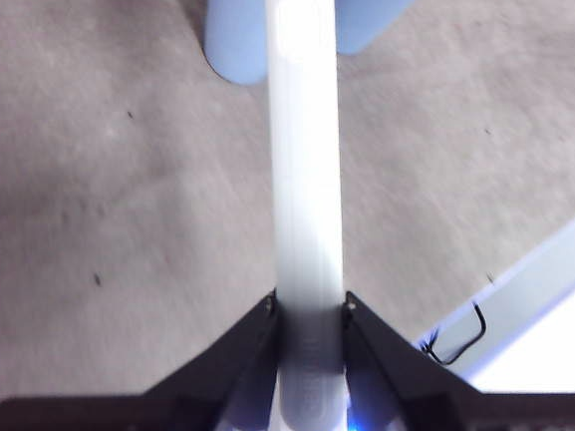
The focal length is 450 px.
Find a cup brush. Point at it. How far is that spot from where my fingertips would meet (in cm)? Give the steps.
Where the fingertips would meet: at (310, 307), depth ≈ 13.3 cm
Cup brush: at (305, 206), depth ≈ 11.4 cm
Ahead = object depth − fingertip depth = 11.4 − 13.3 = -1.9 cm
Right of the fingertips ≈ -0.1 cm
Down from the fingertips ≈ -2.9 cm
Total distance = √(ahead² + right² + down²) = √((-1.9)² + (-0.1)² + (-2.9)²) = 3.5 cm
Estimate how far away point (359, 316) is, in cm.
11.2
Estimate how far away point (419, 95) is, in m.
0.455
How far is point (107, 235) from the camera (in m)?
0.291
